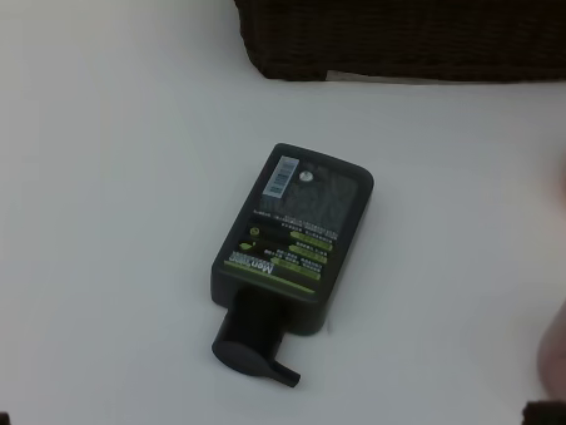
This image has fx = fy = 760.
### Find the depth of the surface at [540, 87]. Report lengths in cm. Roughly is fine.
55cm

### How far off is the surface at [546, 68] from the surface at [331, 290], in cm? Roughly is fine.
25cm

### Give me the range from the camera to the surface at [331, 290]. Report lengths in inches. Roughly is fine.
16in

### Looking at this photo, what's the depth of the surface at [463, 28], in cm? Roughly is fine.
50cm

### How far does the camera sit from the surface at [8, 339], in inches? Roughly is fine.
16in

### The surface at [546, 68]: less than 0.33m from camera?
no

